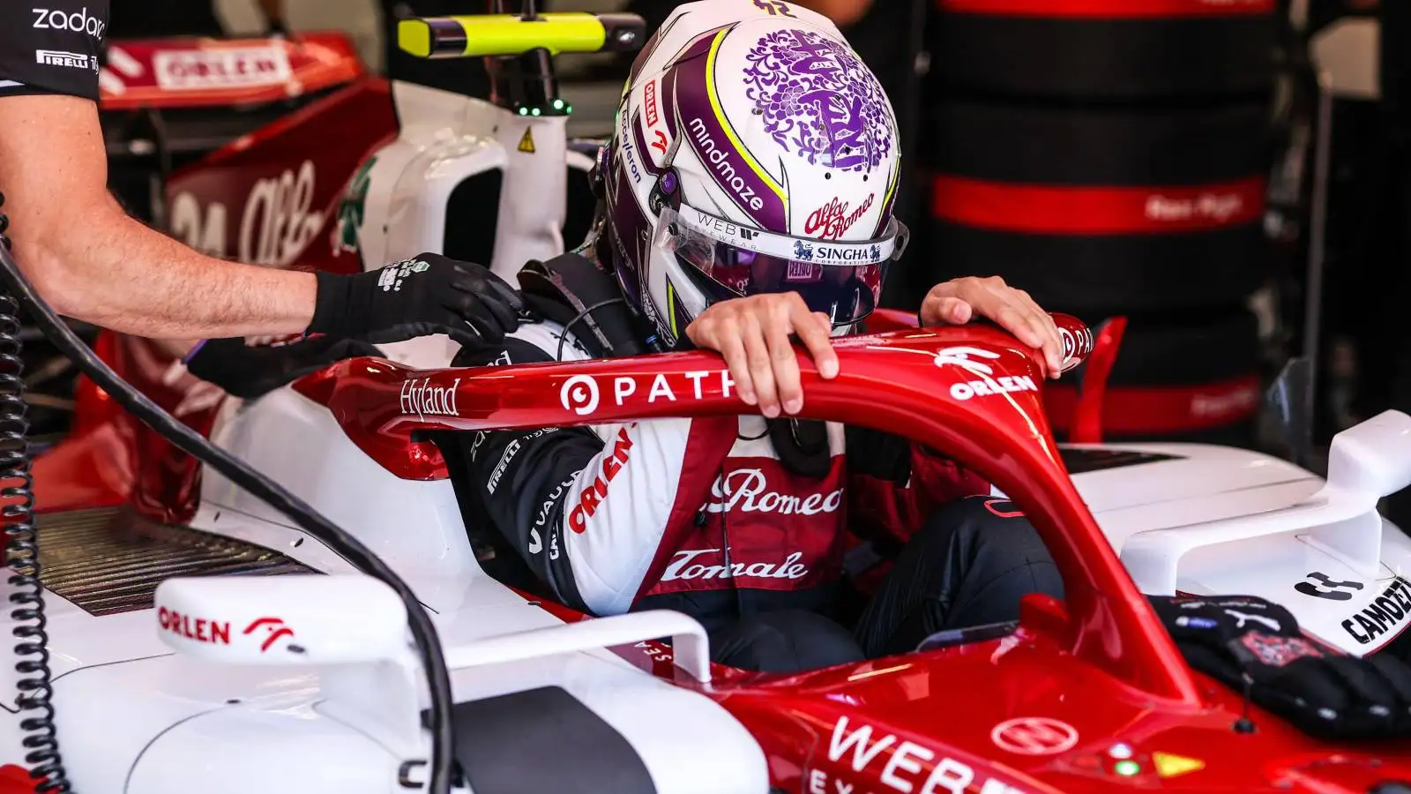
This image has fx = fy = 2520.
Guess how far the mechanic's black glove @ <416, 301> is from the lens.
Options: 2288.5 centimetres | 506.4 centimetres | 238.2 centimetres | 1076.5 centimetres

238.2 centimetres

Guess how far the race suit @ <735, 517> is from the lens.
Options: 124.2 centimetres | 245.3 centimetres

245.3 centimetres

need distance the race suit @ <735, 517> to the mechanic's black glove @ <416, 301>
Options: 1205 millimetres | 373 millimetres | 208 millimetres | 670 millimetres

373 millimetres

